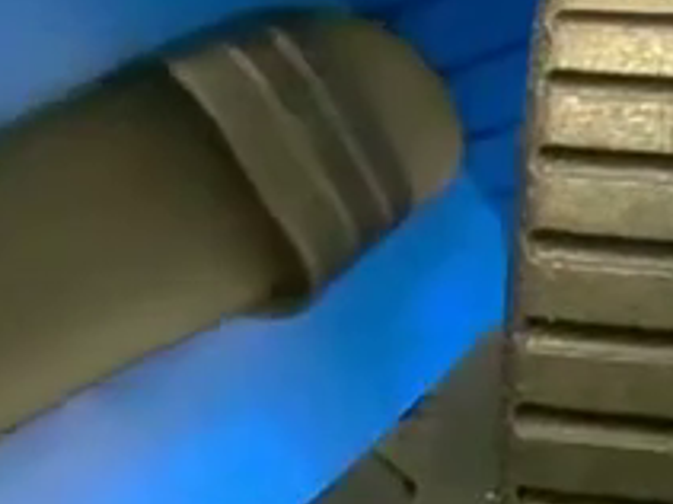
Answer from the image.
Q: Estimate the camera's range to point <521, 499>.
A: 7.5 centimetres.
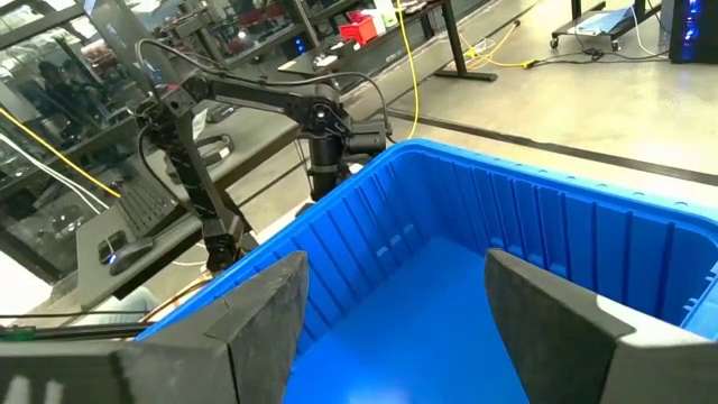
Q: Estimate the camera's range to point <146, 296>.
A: 94.2 centimetres.
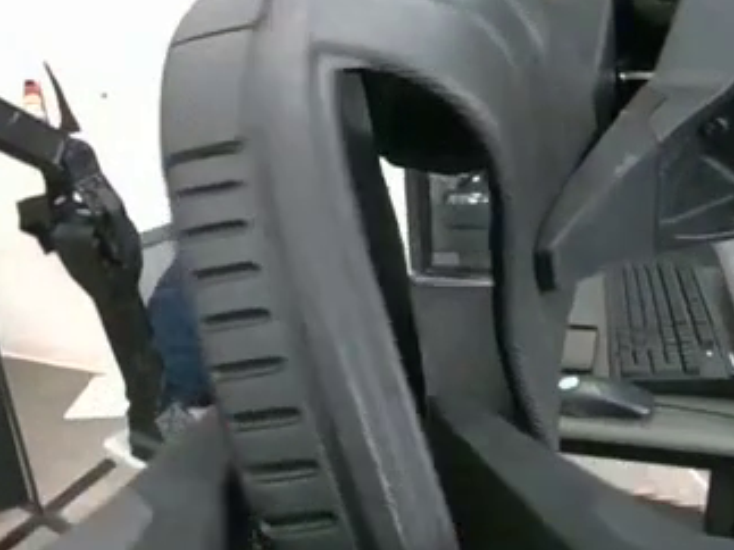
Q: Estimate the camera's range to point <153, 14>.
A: 263.4 centimetres.
